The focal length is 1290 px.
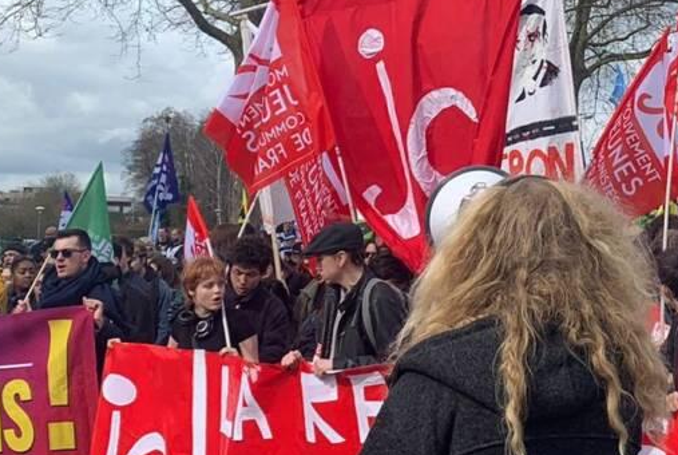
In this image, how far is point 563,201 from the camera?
2233 millimetres

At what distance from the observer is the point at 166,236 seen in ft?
70.9

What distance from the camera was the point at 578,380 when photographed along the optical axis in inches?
80.8

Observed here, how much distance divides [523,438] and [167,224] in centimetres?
2978

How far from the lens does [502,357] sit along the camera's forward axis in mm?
2005

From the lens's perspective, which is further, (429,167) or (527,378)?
(429,167)

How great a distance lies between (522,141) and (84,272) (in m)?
2.66

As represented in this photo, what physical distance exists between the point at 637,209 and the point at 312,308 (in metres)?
2.49

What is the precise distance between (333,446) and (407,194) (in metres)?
1.49

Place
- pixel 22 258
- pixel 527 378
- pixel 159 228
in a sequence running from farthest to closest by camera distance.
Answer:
1. pixel 159 228
2. pixel 22 258
3. pixel 527 378

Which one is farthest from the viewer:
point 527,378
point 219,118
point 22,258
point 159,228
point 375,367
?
point 159,228

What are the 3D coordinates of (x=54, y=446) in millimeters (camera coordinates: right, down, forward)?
(-1594, 1224, 7144)

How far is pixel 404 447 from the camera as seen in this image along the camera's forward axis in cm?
199

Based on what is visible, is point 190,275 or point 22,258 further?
point 22,258

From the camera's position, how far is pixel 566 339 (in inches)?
81.5

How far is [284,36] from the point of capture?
6981 mm

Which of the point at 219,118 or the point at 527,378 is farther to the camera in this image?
the point at 219,118

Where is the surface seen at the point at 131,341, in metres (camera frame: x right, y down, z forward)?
(-1.25, 0.69, 7.74)

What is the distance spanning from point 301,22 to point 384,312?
6.23ft

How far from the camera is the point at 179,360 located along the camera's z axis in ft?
21.6

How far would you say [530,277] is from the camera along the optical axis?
2117 millimetres

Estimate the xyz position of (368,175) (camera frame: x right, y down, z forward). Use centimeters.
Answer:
(16, -27, 696)

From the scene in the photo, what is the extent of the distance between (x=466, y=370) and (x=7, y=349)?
5.73 meters
